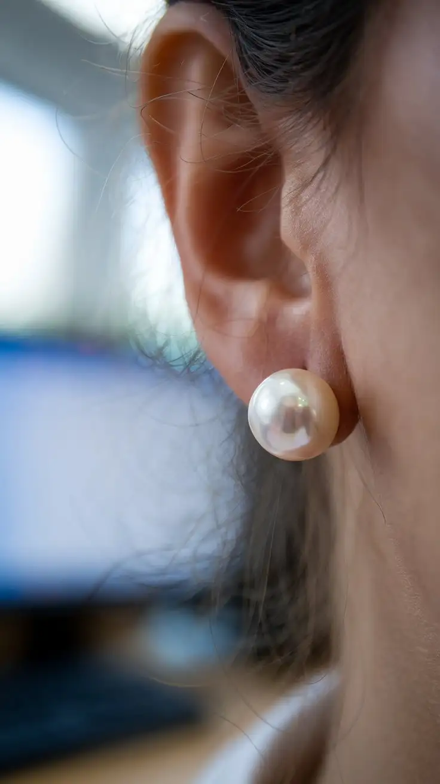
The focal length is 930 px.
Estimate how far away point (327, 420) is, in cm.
11.9
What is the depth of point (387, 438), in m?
0.118
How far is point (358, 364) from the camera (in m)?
0.120
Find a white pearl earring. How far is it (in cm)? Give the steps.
Position in the image: (294, 415)
Edge pixels: (263, 381), (326, 450)
Size in the image = √((326 − 263)² + (450 − 381)²) = 93 px
Real size ≈ 1.2 cm
Depth = focal length × real size / size in the image = 930 × 1.2 / 93 = 12.0 cm
